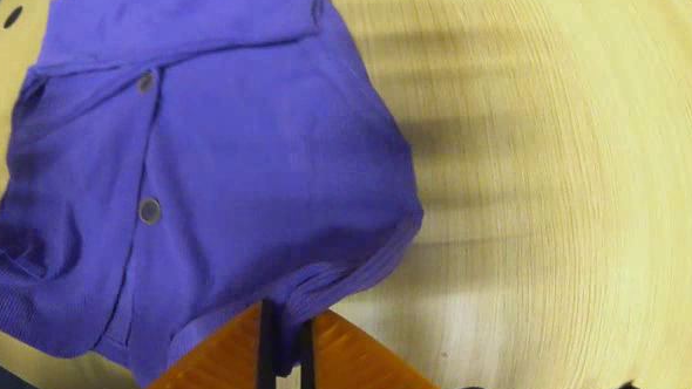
Along the viewing direction, how far away is pixel (516, 57)? Roughly is fine. Answer: 0.25 meters
If you measured straight from pixel (128, 353) to pixel (458, 159) with a ruler, what would you get? Roughly is fine. Answer: 0.28 meters
I want to know how far pixel (393, 155) is from pixel (415, 220). Roughly is fine. Answer: 0.05 meters
How much deeper does pixel (135, 147) sit in the image than pixel (415, 220)? Roughly is fine. Answer: 0.03 meters
From the camera, how far is pixel (393, 155)? Roughly is fine. Answer: 0.23 meters
Give me the range from the camera to pixel (458, 159). Roughly is fine. Answer: 0.24 meters
